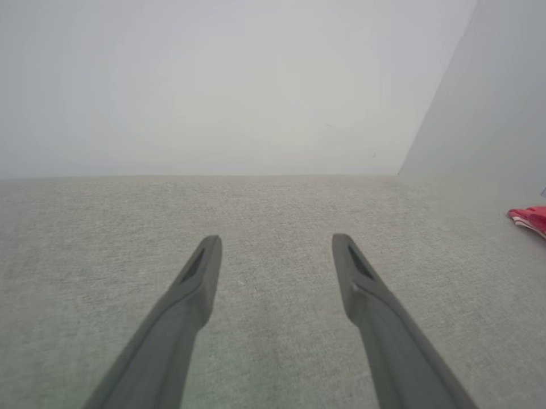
How do the pale wall at (x=201, y=85) and the point at (x=382, y=350) compare, which is closer to the camera?
a: the pale wall at (x=201, y=85)
b: the point at (x=382, y=350)
Answer:
b
Report the depth value at the point at (x=397, y=111).
a: 59.6 centimeters
b: 39.2 centimeters
Answer:
a
how far is it the pale wall at (x=201, y=85) to the point at (x=176, y=128)
a: 7.9 centimeters
b: 16.2 centimeters
Answer:
a
Say the depth of the point at (x=470, y=308).
a: 18.4 centimeters
b: 27.9 centimeters
c: 42.4 centimeters
d: 12.1 centimeters
Answer:
a
Which is more close to camera, the point at (x=176, y=128) or the point at (x=258, y=151)?
a: the point at (x=258, y=151)
b: the point at (x=176, y=128)
Answer:
b
What's the range from the camera to the point at (x=27, y=301)?
a: 15.5 centimeters
b: 33.3 centimeters
Answer:
a
depth of the point at (x=516, y=374)
a: 15.4 centimeters
b: 7.3 centimeters
c: 32.3 centimeters
Answer:
a
distance from the point at (x=258, y=151) to the point at (x=27, y=301)?
a: 26.8 centimeters
b: 41.7 centimeters
c: 64.9 centimeters
Answer:
b
